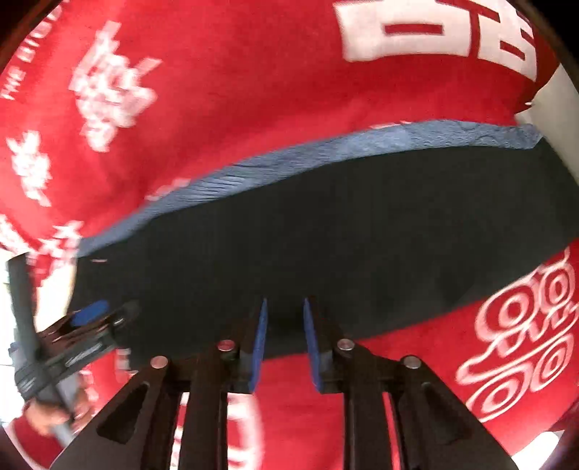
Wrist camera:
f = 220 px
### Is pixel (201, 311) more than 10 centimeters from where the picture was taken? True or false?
true

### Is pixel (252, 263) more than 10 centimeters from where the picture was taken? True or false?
true

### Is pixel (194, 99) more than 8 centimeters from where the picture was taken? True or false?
true

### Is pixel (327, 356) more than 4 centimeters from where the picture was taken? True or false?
true

